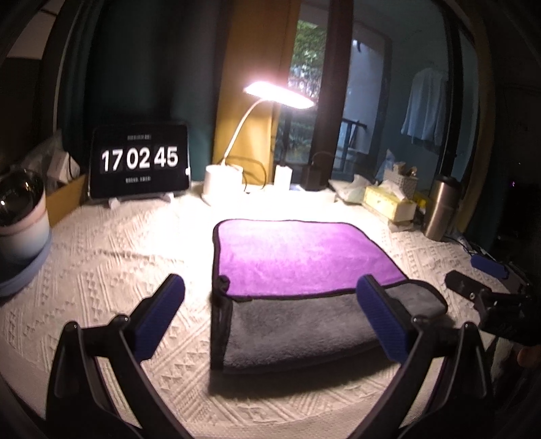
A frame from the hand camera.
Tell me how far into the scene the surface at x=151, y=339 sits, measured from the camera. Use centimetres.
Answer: about 6.9 cm
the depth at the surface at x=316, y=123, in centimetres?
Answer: about 66.7 cm
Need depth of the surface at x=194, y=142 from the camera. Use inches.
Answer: about 19.3 in
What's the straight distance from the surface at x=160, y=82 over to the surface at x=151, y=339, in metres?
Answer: about 0.538 m
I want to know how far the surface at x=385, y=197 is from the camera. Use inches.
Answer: about 18.0 in
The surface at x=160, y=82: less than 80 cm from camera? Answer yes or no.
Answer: yes
